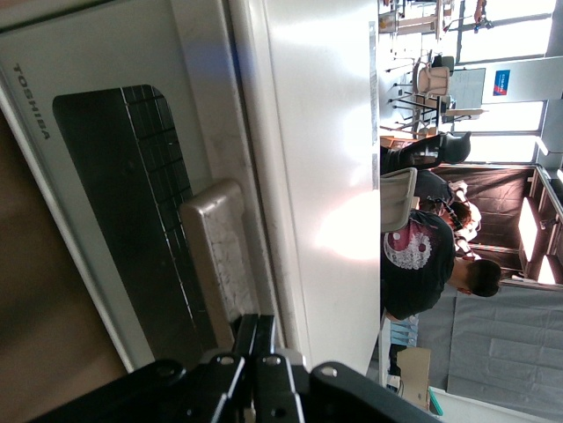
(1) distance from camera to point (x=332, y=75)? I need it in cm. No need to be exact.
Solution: 19 cm
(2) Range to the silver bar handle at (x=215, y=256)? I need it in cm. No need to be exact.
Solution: 13 cm
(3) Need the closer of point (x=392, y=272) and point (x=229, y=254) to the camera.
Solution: Point (x=229, y=254)
